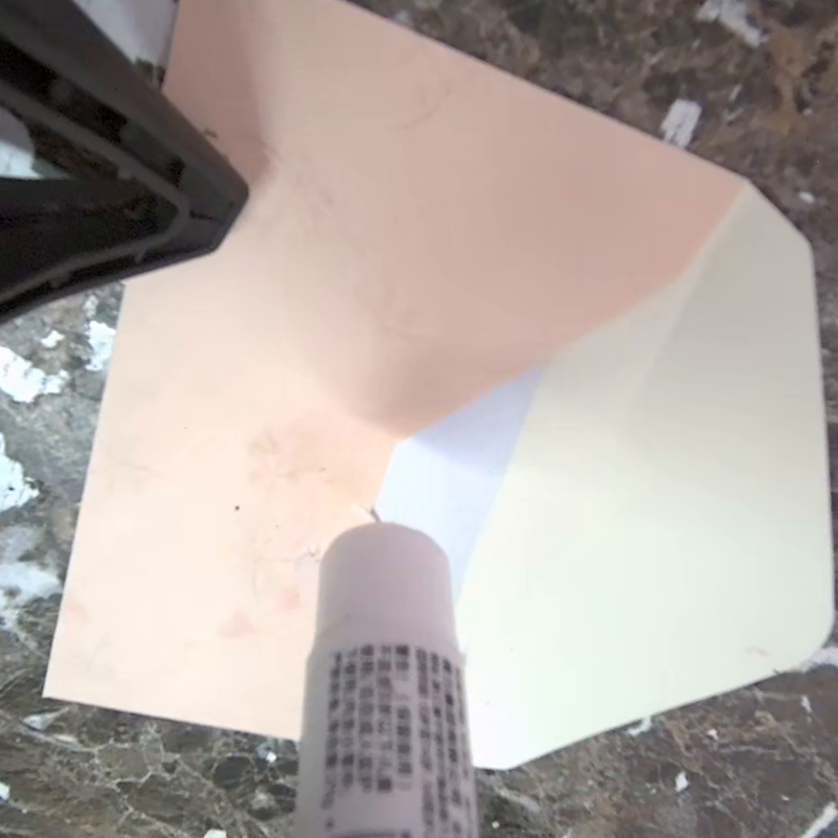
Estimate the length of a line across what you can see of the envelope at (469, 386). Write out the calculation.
True span ~ 16.6 cm
Opposite edges: (120, 317), (826, 458)
Apparent span = sqrt((826 - 120)**2 + (458 - 317)**2) = 720 px
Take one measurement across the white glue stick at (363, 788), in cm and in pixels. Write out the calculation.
True span ~ 2.2 cm
Opposite edges: (298, 788), (475, 788)
Apparent span = 475 - 298 = 177 px
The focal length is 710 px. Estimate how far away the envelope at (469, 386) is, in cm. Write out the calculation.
Distance = focal length * true span / apparent span = 710 * 16.6 / 720 = 16.4 cm
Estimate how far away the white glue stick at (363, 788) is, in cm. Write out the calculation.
Distance = focal length * true span / apparent span = 710 * 2.2 / 177 = 8.8 cm
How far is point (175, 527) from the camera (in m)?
0.163
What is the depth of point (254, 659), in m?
0.182
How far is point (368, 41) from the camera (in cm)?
12.4
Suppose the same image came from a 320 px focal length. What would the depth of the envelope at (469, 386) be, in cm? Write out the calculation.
Distance = focal length * true span / apparent span = 320 * 16.6 / 720 = 7.4 cm
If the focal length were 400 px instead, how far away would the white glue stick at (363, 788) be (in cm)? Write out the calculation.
Distance = focal length * true span / apparent span = 400 * 2.2 / 177 = 5.0 cm
